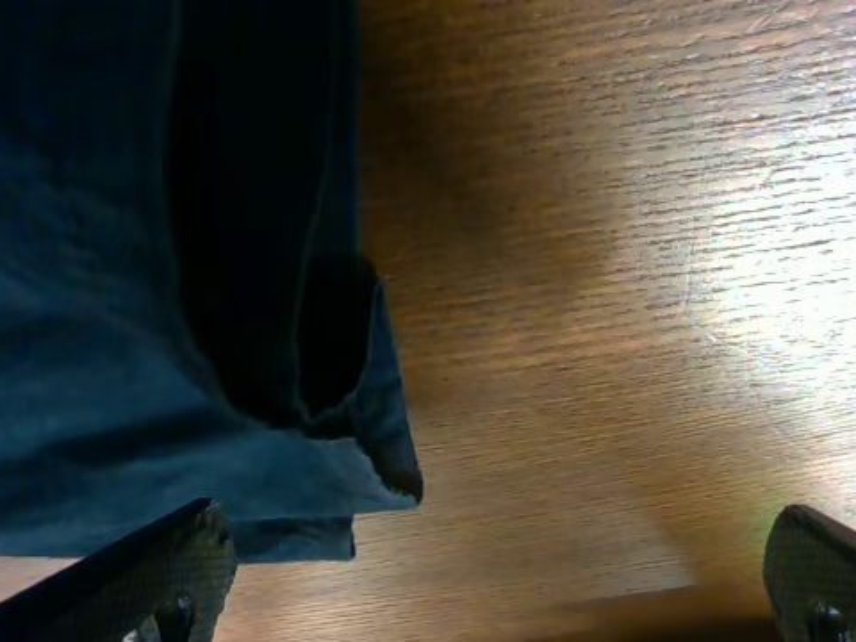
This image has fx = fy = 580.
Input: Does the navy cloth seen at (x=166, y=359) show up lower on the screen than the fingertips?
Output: no
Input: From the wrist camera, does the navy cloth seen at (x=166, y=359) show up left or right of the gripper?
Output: left
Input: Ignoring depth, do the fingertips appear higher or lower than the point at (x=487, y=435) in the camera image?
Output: lower
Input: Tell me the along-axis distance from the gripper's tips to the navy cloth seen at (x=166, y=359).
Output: approximately 0.037 metres
